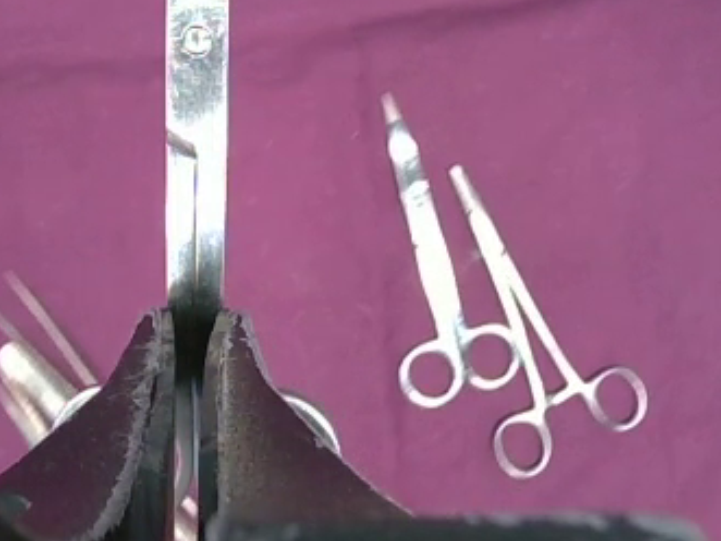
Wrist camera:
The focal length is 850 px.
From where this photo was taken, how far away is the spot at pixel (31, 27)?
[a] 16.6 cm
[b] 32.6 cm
b
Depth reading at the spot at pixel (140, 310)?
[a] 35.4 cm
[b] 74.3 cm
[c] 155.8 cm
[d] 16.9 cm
a
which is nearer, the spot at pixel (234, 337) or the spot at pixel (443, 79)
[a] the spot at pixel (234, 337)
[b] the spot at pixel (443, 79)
a
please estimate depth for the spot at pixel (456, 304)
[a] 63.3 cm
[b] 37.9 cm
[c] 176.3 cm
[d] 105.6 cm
b
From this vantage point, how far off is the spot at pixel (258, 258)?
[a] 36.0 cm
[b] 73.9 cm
a
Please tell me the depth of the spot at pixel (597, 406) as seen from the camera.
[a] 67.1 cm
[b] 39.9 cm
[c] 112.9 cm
b
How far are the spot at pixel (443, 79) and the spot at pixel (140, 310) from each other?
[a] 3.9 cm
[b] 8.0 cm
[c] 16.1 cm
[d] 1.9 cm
c
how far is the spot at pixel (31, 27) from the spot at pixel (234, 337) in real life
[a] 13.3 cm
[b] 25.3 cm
b
